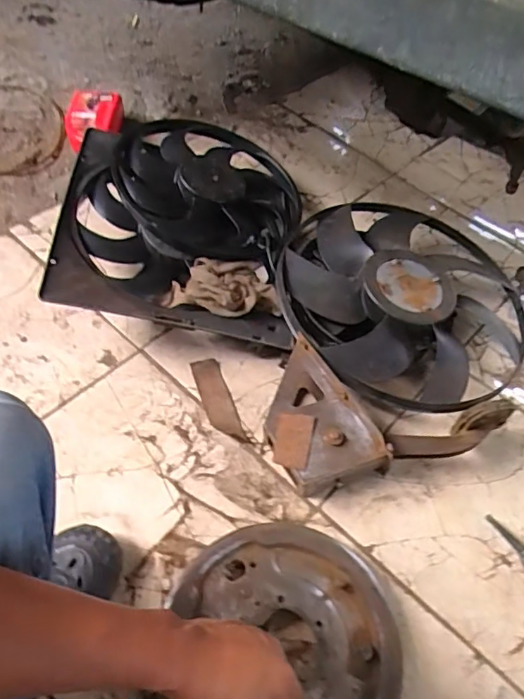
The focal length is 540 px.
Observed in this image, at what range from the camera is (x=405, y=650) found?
0.711 m

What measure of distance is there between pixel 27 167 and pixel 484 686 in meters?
1.191

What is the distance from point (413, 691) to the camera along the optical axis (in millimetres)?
685

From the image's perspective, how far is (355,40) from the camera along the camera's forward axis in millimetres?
593

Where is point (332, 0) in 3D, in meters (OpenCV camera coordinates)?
(0.075, -0.372, 0.573)

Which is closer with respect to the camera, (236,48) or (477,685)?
(477,685)

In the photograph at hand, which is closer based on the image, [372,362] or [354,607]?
[354,607]

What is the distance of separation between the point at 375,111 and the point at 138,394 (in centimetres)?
93.6

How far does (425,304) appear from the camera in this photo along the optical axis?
35.96 inches

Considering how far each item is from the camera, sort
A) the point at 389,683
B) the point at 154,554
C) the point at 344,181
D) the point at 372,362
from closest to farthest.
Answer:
1. the point at 389,683
2. the point at 154,554
3. the point at 372,362
4. the point at 344,181

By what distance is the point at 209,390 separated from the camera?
0.894 metres

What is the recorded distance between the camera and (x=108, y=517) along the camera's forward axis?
758 mm

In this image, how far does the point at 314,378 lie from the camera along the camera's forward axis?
849 millimetres

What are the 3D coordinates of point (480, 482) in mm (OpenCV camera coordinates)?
(346, 210, 852)

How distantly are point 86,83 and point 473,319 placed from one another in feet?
3.278

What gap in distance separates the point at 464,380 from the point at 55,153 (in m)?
0.932

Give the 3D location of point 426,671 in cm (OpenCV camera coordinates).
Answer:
(21.3, 41.6, 69.7)

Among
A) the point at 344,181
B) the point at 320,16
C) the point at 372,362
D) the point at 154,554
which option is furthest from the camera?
the point at 344,181

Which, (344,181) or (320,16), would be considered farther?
(344,181)

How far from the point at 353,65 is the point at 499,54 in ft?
2.921

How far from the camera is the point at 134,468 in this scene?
0.805 metres

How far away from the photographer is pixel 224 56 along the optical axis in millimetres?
1412

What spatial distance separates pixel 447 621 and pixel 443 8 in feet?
2.441
